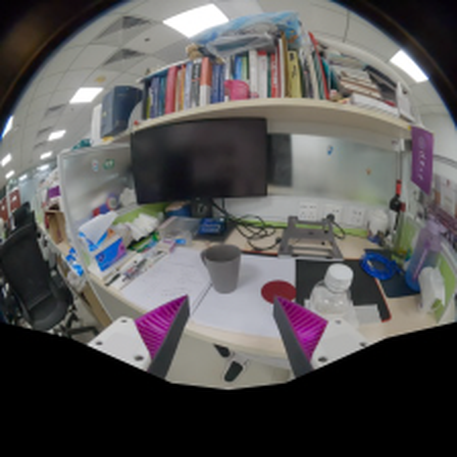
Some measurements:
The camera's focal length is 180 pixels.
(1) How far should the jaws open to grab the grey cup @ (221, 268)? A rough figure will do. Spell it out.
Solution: Seven centimetres
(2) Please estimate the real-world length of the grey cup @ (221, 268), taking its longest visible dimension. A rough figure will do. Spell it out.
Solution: Twelve centimetres
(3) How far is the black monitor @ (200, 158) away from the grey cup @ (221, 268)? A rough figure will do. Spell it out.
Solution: Forty-five centimetres
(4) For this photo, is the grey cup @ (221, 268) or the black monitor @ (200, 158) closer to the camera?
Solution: The grey cup
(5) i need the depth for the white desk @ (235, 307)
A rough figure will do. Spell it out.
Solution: Thirty-seven centimetres
